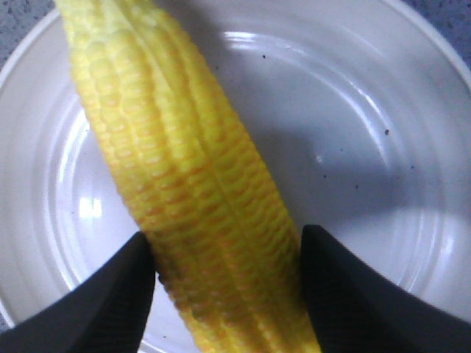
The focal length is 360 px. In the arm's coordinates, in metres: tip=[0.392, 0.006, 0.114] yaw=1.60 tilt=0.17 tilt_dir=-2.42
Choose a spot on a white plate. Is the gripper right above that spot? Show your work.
White plate: pixel (349, 91)
Going straight down, the gripper lands at: (229, 251)
Error right in the image ≈ 0.042 m
Error up in the image ≈ 0.051 m
Image right, in the arm's axes = (cos(yaw), sin(yaw)) = (cos(1.60), sin(1.60)) = (-0.029, 1.000)
Image up, in the arm's axes = (-sin(yaw), cos(yaw)) = (-1.000, -0.029)
Move = error right × image right + error up × image up = 0.042 × (-0.029, 1.000) + 0.051 × (-1.000, -0.029) = (-0.052, 0.041) m
Goal = tip + move = (0.392, 0.006) + (-0.052, 0.041) = (0.340, 0.047) m
Distance to move = √((-0.052)² + 0.041²) = 0.066 m
Lined up (within 0.02 m)? 0.066 ≥ 0.02, so no
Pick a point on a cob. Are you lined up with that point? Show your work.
Cob: pixel (196, 187)
Going straight down, the gripper lands at: (229, 251)
Error right in the image ≈ -0.008 m
Error up in the image ≈ 0.026 m
Image right, in the arm's axes = (cos(yaw), sin(yaw)) = (cos(1.60), sin(1.60)) = (-0.029, 1.000)
Image up, in the arm's axes = (-sin(yaw), cos(yaw)) = (-1.000, -0.029)
Move = error right × image right + error up × image up = -0.008 × (-0.029, 1.000) + 0.026 × (-1.000, -0.029) = (-0.026, -0.009) m
Goal = tip + move = (0.392, 0.006) + (-0.026, -0.009) = (0.366, -0.003) m
Distance to move = √((-0.026)² + (-0.009)²) = 0.028 m
Lined up (within 0.02 m)? 0.028 ≥ 0.02, so no
